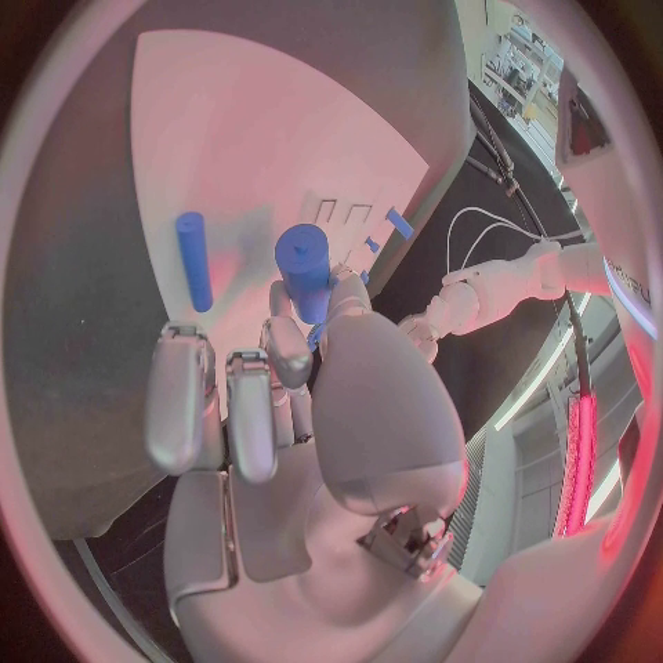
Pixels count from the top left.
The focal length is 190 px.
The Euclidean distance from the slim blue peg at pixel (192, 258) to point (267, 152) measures six centimetres.
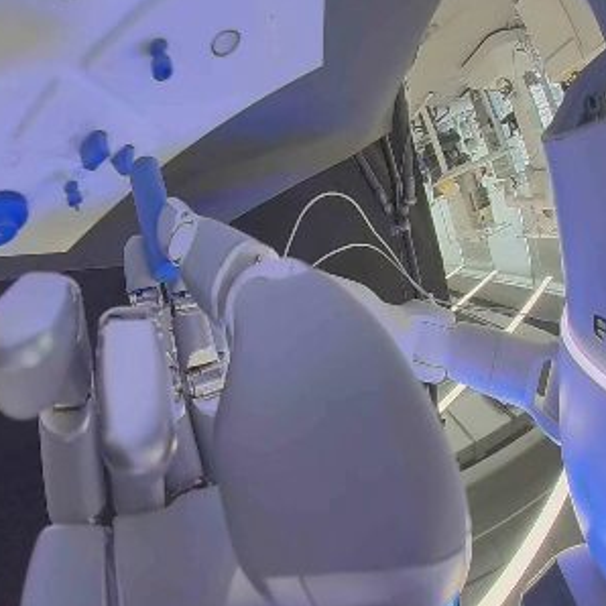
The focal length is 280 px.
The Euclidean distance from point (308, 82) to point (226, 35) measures fourteen centimetres.
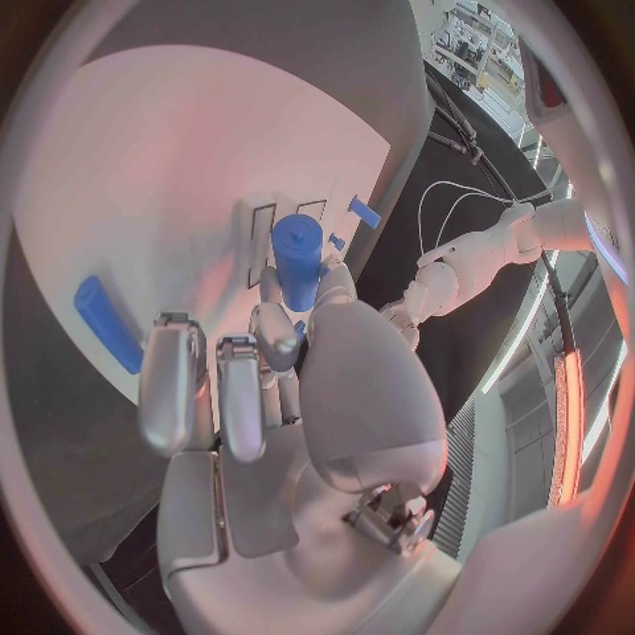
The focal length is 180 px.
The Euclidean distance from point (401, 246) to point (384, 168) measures forty-three centimetres.
